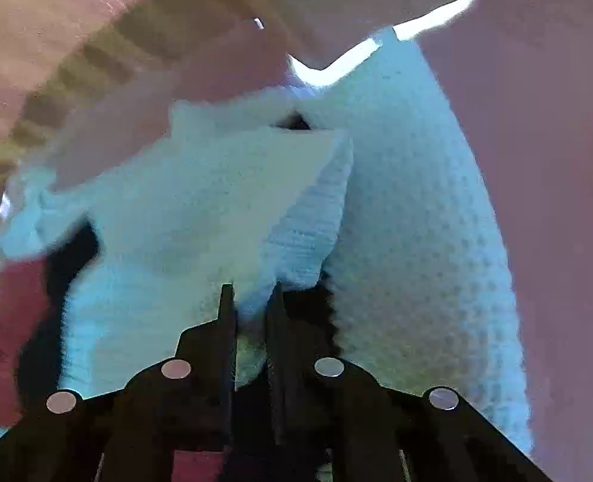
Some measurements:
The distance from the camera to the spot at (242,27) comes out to 23 centimeters.
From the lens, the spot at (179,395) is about 7 centimeters away.
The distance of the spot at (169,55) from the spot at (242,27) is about 7 centimeters.
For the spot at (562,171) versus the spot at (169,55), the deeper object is the spot at (169,55).
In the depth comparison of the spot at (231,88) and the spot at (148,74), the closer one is the spot at (231,88).
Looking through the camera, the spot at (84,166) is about 28 centimeters away.
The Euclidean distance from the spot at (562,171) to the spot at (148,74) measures 29 centimeters.
